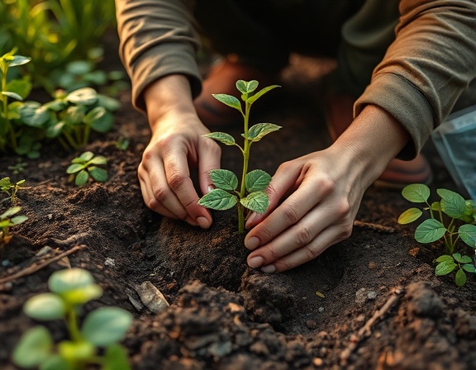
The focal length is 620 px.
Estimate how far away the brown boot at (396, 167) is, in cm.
76.8
